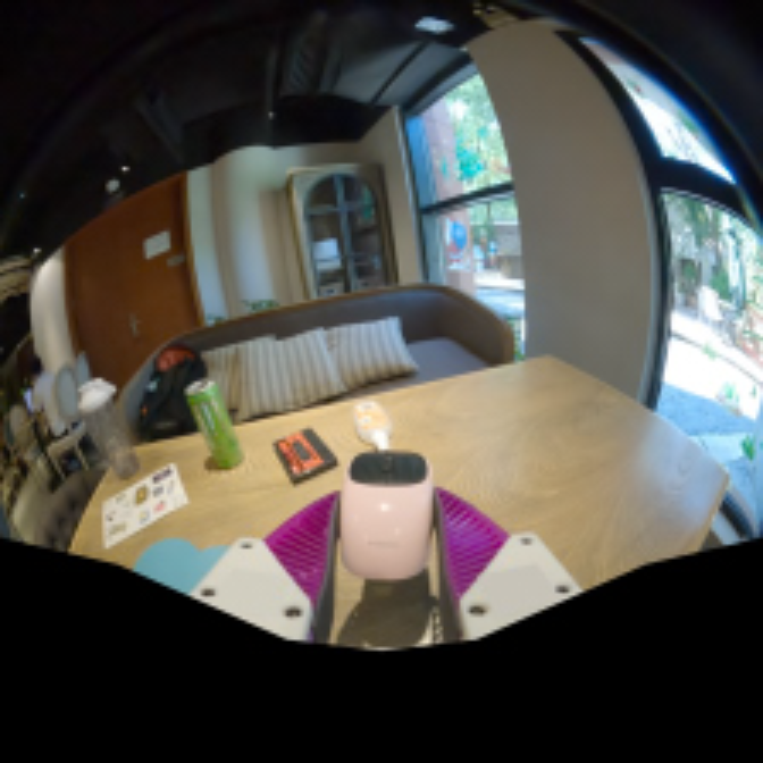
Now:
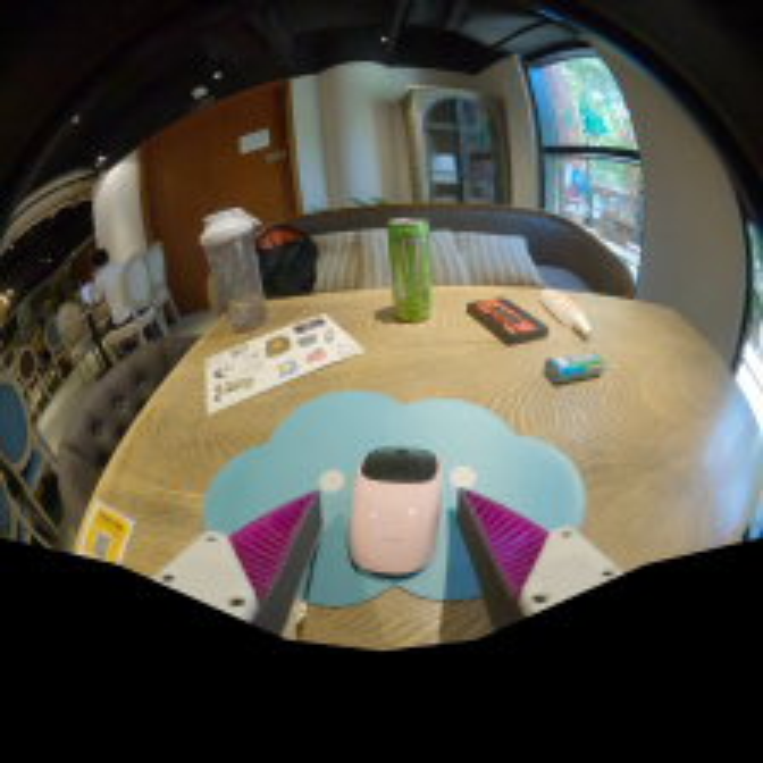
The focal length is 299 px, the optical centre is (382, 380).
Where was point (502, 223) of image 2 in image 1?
[374, 307]
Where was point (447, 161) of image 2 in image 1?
[330, 246]
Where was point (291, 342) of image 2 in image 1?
[149, 492]
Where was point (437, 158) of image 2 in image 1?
[320, 245]
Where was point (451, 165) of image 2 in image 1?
[334, 249]
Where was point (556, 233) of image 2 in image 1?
[432, 302]
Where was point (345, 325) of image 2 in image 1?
[184, 475]
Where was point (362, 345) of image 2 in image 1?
[188, 496]
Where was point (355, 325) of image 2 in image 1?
[190, 474]
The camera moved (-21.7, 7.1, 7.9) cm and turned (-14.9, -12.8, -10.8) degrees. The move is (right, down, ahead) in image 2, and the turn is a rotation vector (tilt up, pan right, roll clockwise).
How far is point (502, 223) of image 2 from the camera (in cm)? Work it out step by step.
Same point in image 1: (374, 307)
Lens distortion: too large to triangulate
Depth: about 123.6 cm
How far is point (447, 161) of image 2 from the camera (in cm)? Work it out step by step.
Same point in image 1: (330, 246)
Lens distortion: too large to triangulate
Depth: about 190.4 cm
